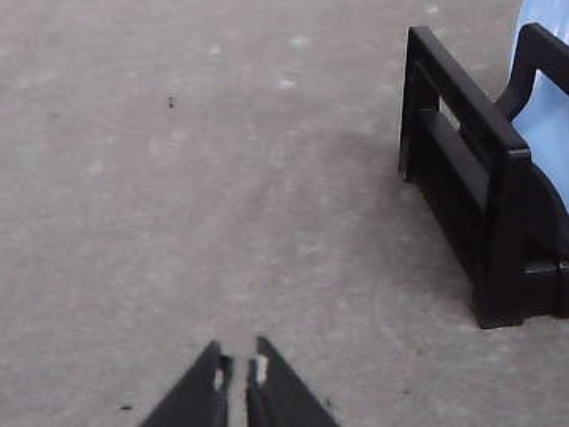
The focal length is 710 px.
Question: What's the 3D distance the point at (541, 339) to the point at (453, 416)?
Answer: 5.3 centimeters.

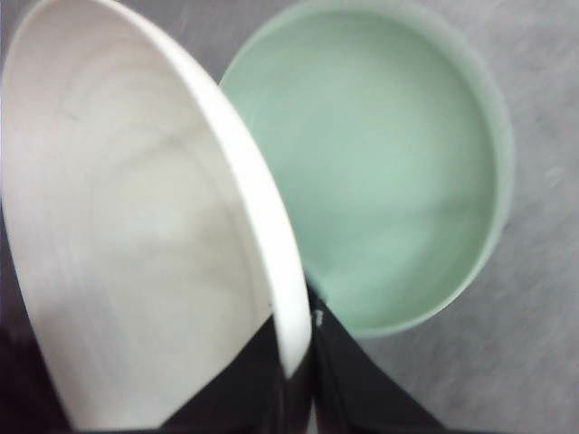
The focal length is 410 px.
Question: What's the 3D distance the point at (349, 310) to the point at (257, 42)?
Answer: 18.4 centimeters.

